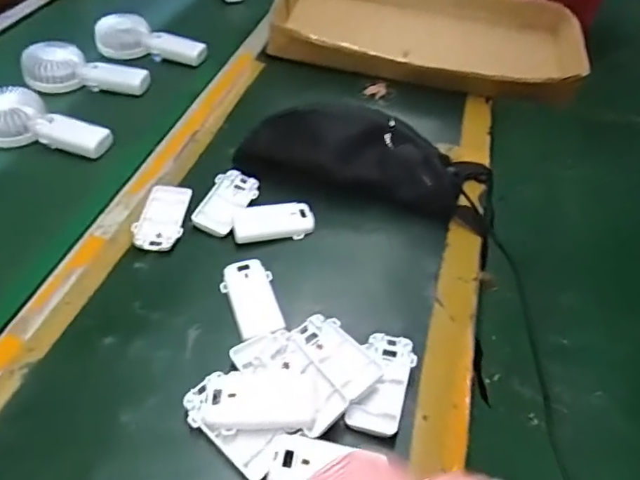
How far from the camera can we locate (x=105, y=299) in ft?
1.656

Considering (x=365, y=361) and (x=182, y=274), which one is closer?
(x=365, y=361)

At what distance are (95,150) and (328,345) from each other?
414 mm

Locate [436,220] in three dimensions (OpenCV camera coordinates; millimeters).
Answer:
(141, -23, 608)

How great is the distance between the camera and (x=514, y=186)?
2045 millimetres

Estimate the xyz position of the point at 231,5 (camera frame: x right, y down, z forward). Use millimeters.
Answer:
(-187, -494, 1054)

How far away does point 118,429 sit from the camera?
419 millimetres

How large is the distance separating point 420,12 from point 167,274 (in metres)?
0.846

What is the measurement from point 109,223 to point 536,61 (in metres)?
0.858

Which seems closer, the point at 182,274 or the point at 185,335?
the point at 185,335

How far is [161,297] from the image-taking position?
0.516 meters

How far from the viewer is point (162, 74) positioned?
2.813 ft

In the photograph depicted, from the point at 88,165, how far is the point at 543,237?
1748 mm

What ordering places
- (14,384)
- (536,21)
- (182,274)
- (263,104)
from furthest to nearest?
(536,21) → (263,104) → (182,274) → (14,384)

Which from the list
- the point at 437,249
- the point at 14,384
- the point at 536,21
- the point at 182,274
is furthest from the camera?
the point at 536,21

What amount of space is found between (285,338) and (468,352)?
18.4 cm

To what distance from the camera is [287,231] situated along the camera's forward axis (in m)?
0.576

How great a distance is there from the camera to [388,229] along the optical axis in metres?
0.591

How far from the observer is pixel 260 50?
877mm

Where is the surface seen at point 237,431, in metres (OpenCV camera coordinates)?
(-0.068, 0.157, 0.412)

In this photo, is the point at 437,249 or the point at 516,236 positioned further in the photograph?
the point at 516,236

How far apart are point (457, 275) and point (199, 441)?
0.322m

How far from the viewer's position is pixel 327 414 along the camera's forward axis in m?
0.416
